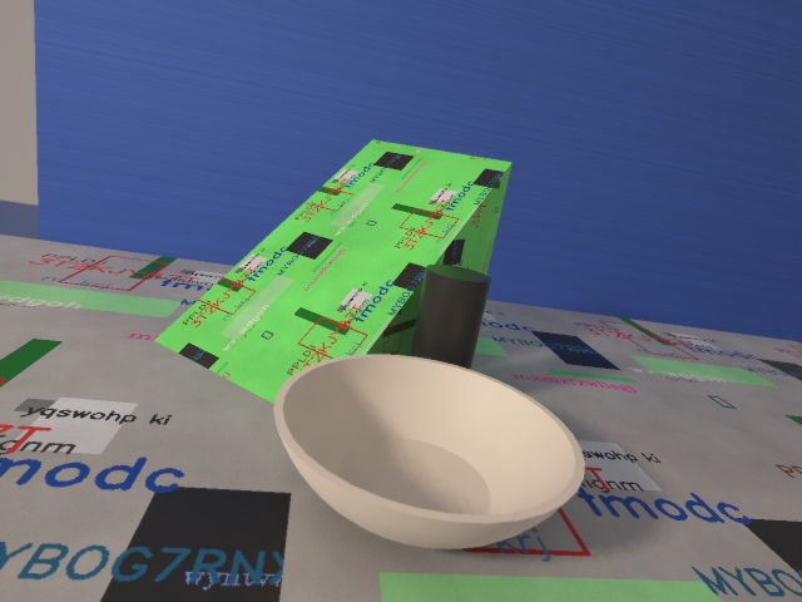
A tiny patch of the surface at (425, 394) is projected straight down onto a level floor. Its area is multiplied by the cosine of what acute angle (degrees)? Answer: 54
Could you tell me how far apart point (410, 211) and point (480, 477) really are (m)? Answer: 0.170
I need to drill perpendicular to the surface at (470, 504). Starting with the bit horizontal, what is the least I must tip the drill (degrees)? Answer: 90
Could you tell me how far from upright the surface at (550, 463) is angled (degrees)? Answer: 31
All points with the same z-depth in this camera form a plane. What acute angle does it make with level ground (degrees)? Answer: 75
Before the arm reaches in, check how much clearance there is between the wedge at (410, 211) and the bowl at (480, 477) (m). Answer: 0.014
